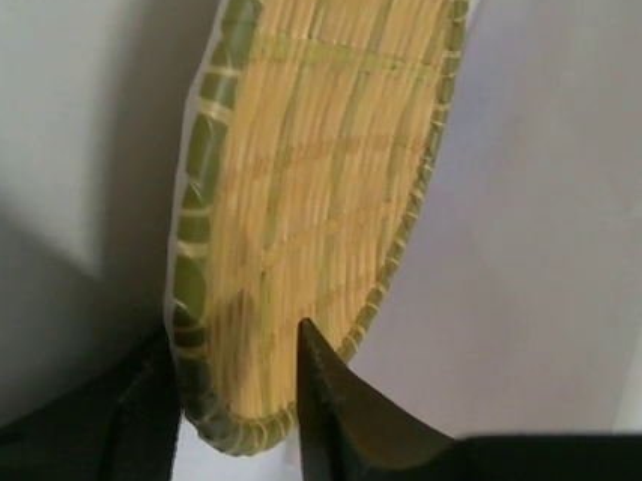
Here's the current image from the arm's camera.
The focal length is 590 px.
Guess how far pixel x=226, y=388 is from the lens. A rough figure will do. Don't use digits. fourteen centimetres
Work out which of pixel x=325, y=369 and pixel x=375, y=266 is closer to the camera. pixel x=325, y=369
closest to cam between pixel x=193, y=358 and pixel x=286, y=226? pixel x=193, y=358
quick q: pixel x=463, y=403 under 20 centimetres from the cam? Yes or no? no
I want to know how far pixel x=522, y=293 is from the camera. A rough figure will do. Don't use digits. twenty-six centimetres
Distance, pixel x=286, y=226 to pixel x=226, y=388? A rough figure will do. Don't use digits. five centimetres
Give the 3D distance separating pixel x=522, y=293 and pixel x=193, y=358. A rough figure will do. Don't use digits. nineteen centimetres
